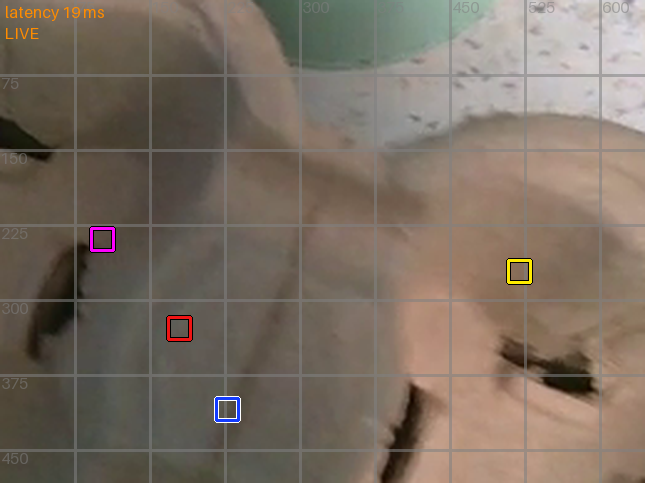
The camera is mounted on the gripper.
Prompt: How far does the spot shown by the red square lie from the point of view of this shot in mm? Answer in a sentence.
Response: From the viewpoint of this photo, the spot shown by the red square is 130 millimeters away.

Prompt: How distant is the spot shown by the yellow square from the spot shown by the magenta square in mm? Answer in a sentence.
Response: The real-world distance between the spot shown by the magenta square and the spot shown by the yellow square is approximately 70 millimeters.

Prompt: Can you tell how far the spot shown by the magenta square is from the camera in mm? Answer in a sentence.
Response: Seen from the camera, the spot shown by the magenta square lies at a depth of 165 millimeters.

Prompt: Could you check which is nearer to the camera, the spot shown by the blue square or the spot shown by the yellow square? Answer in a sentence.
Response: Weighing the spot shown by the blue square against the spot shown by the yellow square for camera distance, the nearer is the spot shown by the blue square.

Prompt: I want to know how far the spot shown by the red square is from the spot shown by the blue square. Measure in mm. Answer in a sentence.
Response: Measured in 3D, the distance from the spot shown by the red square to the spot shown by the blue square is 13 millimeters.

